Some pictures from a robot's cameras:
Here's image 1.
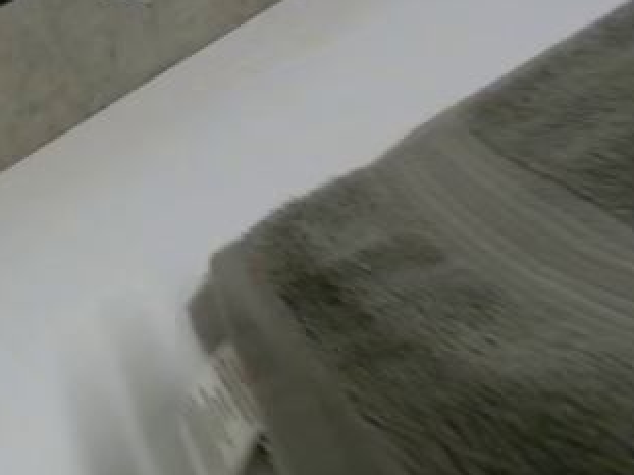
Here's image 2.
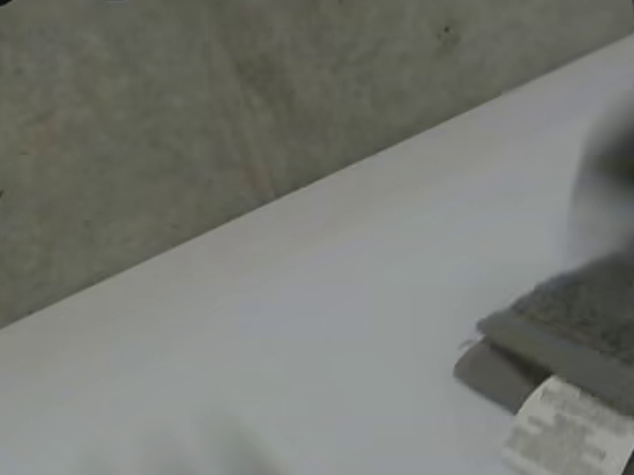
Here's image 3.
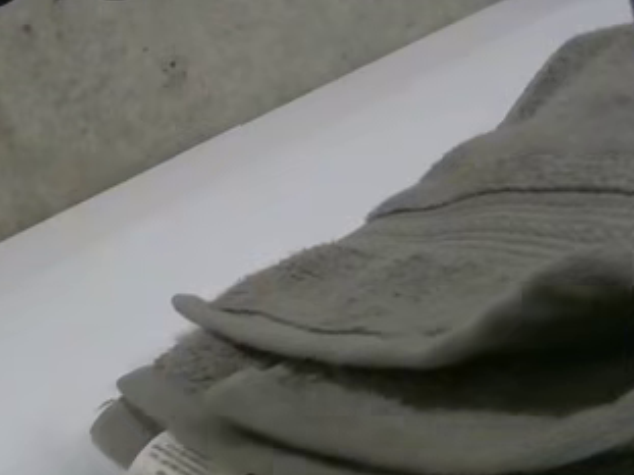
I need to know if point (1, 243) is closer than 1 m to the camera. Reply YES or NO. YES
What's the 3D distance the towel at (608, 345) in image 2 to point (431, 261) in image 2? 0.166 m
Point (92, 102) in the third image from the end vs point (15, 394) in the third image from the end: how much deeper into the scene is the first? 0.315 m
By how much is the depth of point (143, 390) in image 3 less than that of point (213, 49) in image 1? 0.332 m
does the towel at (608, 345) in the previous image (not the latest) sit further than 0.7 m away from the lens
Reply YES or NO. NO
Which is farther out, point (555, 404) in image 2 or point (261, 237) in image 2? Point (261, 237) in image 2
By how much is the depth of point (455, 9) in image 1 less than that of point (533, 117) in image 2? 0.203 m
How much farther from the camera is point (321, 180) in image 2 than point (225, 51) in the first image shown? 0.107 m
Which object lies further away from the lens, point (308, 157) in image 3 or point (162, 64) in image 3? Point (162, 64) in image 3
